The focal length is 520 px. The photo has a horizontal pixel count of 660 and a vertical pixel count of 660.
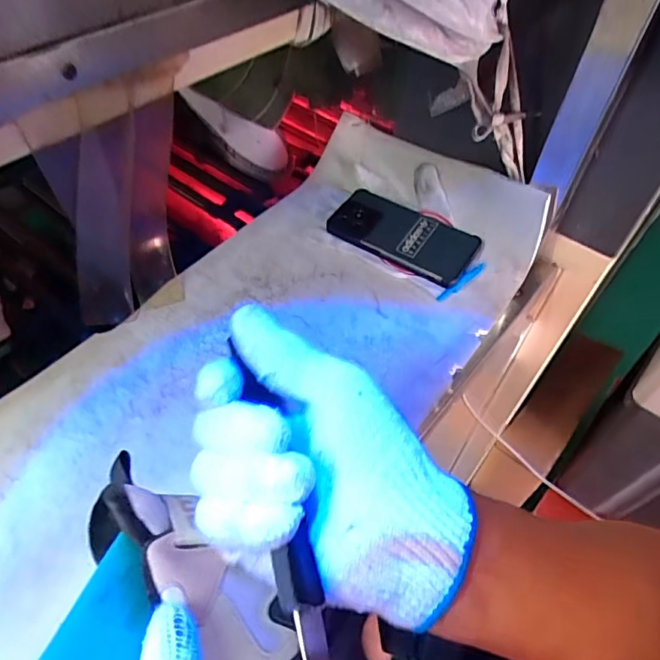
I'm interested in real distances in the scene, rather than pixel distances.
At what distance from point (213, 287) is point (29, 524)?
0.273 metres

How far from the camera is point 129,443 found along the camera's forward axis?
17.19 inches

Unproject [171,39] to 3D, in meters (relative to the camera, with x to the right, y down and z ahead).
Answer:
(-0.122, -0.223, 0.397)

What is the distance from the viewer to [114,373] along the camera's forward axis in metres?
0.471

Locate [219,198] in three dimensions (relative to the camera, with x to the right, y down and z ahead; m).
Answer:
(-0.156, -0.186, 0.733)

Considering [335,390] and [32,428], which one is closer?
[335,390]

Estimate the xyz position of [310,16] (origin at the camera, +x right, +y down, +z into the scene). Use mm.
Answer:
(-18, -297, 489)

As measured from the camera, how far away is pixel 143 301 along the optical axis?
1.714ft

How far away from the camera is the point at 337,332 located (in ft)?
1.735

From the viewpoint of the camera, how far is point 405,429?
241 millimetres

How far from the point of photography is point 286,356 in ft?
0.804

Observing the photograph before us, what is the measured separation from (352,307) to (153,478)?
252 millimetres

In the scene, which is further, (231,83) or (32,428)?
(231,83)

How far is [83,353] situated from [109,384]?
47mm

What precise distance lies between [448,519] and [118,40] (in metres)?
0.381

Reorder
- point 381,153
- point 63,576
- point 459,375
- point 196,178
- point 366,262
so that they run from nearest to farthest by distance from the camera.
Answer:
1. point 63,576
2. point 459,375
3. point 366,262
4. point 381,153
5. point 196,178

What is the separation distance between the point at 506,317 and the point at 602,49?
259 mm

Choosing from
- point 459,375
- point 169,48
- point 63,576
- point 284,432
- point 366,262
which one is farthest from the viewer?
point 366,262

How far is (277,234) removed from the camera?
1.989 ft

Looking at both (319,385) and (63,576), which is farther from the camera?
(63,576)

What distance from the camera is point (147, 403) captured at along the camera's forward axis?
0.460m

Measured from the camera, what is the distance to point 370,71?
588mm

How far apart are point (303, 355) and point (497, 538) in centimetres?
12.8
